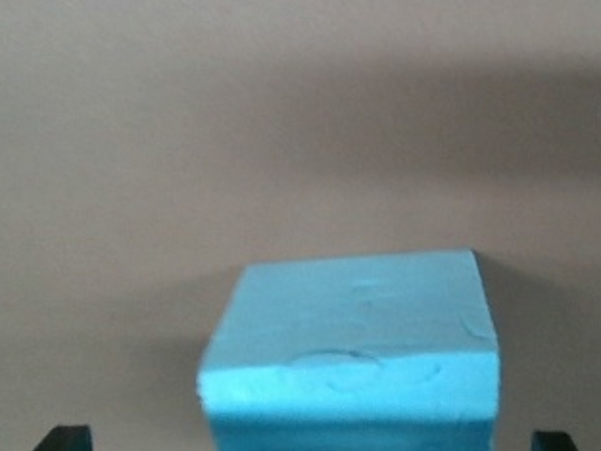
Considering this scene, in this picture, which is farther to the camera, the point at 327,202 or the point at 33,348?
the point at 33,348

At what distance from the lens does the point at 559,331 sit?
0.210 metres

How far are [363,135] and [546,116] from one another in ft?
0.161

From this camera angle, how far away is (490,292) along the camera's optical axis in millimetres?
209

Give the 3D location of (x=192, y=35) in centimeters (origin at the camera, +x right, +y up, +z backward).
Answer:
(-2.8, 5.1, -19.9)

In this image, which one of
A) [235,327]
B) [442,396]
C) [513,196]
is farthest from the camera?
[513,196]

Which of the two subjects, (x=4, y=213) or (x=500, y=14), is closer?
(x=500, y=14)

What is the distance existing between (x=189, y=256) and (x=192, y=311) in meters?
0.017

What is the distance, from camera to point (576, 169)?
0.638 feet

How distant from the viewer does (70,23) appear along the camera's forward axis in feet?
0.664

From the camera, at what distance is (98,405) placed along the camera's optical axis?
23.9 centimetres

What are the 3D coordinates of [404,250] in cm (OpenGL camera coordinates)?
(2.9, -0.7, -20.9)

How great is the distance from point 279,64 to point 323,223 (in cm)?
4.6

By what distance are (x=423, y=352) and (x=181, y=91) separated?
0.324ft

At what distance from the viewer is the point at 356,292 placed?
18.9 centimetres

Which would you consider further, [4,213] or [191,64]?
[4,213]

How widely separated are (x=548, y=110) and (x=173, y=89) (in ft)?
0.331

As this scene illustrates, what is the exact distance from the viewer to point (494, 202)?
0.659 ft

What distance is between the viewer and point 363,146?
201 millimetres

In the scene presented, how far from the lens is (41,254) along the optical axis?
22.5 cm

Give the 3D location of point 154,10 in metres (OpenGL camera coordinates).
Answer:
(-0.038, 0.057, -0.198)

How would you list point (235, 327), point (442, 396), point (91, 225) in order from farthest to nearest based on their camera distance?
point (91, 225) > point (235, 327) > point (442, 396)

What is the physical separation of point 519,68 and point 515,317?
7.1 cm
